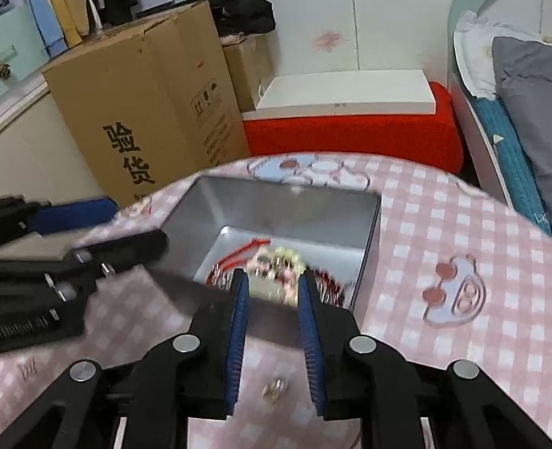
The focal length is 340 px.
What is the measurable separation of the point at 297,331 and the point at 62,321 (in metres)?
0.131

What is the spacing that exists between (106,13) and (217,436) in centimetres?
134.5

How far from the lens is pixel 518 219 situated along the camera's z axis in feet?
0.816

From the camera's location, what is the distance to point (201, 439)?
0.601 feet

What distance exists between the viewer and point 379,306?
229mm

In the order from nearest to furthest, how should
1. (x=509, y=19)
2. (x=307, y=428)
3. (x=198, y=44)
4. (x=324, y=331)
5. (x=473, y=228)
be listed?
1. (x=324, y=331)
2. (x=307, y=428)
3. (x=473, y=228)
4. (x=198, y=44)
5. (x=509, y=19)

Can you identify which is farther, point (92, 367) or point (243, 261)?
point (243, 261)

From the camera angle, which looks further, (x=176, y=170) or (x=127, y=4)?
(x=127, y=4)

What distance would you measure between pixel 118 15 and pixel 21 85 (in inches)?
19.41

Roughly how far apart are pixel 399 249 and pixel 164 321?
0.195 meters

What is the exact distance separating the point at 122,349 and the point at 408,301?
220 mm

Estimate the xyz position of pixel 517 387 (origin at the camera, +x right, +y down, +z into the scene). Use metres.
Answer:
(0.155, 0.109, 0.160)

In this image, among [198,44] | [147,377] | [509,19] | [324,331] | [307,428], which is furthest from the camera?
[509,19]

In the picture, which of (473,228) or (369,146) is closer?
(473,228)

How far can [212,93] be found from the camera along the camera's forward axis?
896mm

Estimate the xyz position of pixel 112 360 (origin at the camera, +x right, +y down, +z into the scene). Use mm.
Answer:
(-127, 110, 232)

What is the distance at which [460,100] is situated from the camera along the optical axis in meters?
1.025

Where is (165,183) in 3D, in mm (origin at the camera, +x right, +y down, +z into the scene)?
(-321, -116, 949)

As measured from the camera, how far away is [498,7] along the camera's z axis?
874mm

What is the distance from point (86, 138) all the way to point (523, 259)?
42.19 inches

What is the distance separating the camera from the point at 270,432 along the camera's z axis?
18.2 cm

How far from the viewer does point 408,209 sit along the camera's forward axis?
0.284m

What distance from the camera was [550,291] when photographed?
0.196 m
